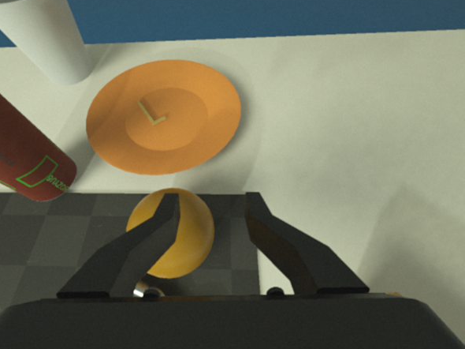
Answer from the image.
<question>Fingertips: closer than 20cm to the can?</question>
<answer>yes</answer>
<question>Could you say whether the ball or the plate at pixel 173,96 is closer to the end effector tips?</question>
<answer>That would be the ball.</answer>
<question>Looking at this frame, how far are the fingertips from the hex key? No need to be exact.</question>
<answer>Looks like 18cm.</answer>
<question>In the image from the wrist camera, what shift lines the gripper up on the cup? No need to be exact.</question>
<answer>I'd say 19cm left and 12cm up.</answer>
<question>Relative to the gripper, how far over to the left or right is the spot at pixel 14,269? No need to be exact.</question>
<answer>My estimate is 17cm left.</answer>
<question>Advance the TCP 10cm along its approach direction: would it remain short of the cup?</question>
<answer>yes</answer>
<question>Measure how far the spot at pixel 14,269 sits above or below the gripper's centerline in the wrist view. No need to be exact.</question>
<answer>A correction of 9cm down.</answer>
